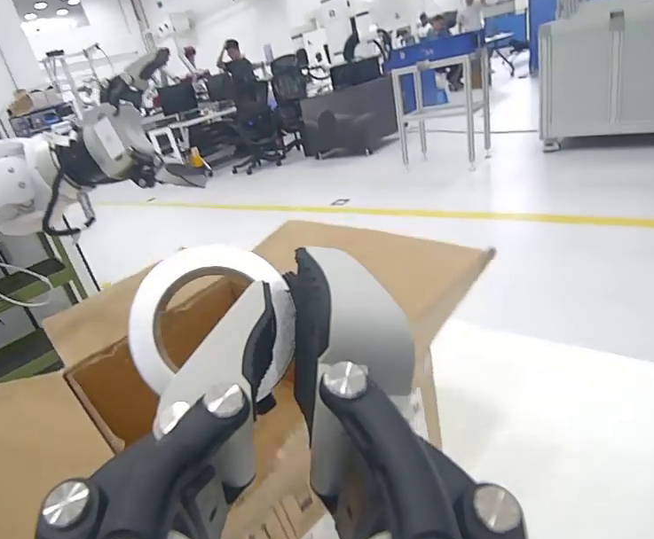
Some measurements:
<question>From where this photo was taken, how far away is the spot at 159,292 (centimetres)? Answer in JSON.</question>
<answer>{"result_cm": 14.3}</answer>
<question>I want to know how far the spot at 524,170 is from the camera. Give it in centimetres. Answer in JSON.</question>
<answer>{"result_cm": 287.1}</answer>
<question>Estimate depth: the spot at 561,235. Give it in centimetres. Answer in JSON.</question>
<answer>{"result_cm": 206.3}</answer>
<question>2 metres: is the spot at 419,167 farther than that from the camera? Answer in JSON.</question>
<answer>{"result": true}</answer>
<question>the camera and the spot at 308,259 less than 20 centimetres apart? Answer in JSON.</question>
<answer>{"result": true}</answer>
